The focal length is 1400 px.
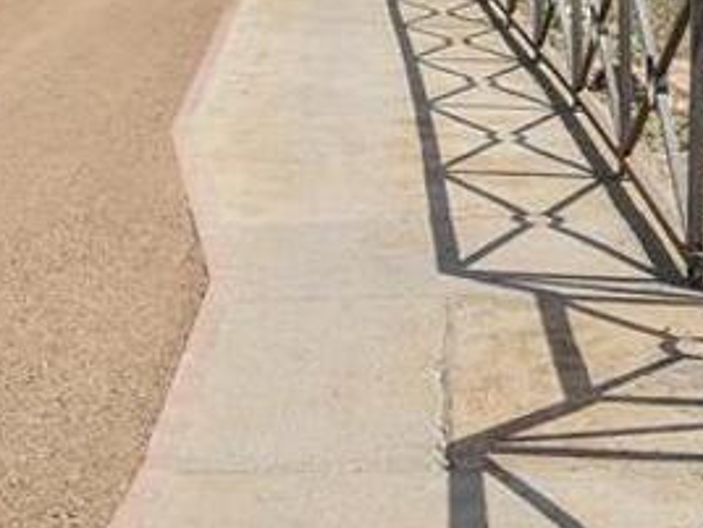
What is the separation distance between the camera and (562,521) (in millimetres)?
3868

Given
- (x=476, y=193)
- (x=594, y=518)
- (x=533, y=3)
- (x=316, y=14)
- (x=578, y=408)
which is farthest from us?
(x=316, y=14)

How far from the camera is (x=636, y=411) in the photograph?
4.52 metres

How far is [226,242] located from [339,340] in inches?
58.1

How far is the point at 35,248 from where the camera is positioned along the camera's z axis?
281 inches

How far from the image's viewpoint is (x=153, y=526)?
13.5 feet

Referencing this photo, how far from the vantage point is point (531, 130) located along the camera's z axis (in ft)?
27.8

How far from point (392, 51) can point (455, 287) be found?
19.2ft

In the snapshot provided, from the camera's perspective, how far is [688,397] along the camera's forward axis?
180 inches

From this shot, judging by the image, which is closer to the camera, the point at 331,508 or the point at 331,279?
the point at 331,508

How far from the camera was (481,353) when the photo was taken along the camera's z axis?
5.10 m

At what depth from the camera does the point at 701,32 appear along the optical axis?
5.64 m

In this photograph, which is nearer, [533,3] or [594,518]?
[594,518]

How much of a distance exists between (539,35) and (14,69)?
4206mm

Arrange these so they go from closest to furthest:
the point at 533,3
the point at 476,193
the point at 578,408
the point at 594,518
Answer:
the point at 594,518 < the point at 578,408 < the point at 476,193 < the point at 533,3

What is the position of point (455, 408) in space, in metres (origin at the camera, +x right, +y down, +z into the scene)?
(0.35, 0.48, 4.68)

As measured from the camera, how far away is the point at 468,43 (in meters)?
11.7

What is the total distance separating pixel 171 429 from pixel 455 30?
8.25m

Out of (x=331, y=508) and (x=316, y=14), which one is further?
(x=316, y=14)

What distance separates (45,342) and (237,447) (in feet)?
5.19

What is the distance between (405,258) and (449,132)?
7.84 ft

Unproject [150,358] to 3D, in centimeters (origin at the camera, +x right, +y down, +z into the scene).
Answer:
(-73, 36, 557)

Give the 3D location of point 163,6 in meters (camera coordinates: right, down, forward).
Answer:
(-1.82, -2.60, 14.85)
